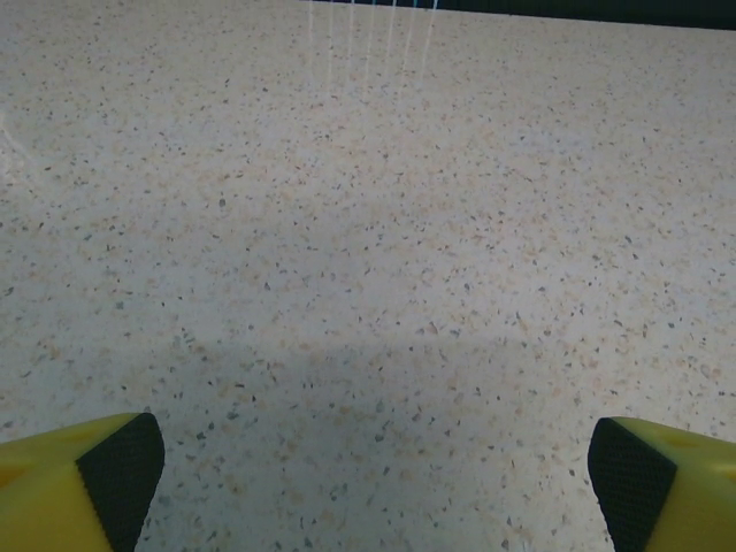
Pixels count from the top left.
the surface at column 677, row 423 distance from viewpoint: 174 mm
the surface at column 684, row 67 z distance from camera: 370 mm
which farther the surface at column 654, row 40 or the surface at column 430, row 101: the surface at column 654, row 40
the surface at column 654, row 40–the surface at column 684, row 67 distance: 47 mm
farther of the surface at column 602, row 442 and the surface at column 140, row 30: the surface at column 140, row 30
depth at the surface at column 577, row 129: 298 mm
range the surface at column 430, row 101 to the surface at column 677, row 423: 233 mm
